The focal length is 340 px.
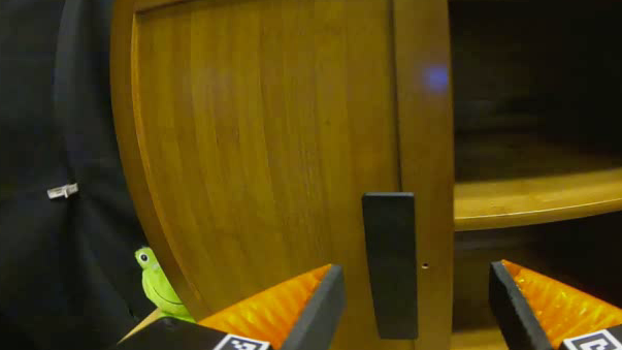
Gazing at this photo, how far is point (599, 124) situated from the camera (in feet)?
1.10

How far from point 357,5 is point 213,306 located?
34.9 centimetres

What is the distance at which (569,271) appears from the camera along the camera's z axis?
1.378ft

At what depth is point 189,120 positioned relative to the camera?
0.799 ft

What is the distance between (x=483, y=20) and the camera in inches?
17.13

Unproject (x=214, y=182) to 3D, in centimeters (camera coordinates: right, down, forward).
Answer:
(-7.8, 0.9, 25.8)

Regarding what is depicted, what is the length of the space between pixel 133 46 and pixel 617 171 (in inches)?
18.00

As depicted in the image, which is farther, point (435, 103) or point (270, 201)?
point (270, 201)

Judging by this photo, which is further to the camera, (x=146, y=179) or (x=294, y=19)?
(x=146, y=179)

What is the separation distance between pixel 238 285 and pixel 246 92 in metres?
0.20

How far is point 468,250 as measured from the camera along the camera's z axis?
0.59 m

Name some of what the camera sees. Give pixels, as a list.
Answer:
- green toy (159, 284)

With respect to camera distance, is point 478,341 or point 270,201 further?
point 478,341

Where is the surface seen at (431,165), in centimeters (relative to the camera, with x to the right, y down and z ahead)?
(7.7, -0.6, 20.3)

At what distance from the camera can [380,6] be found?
17.5cm

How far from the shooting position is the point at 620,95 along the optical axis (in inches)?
10.65

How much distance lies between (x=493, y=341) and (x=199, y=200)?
1.319 ft

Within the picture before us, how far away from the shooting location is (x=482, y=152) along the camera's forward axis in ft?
1.22
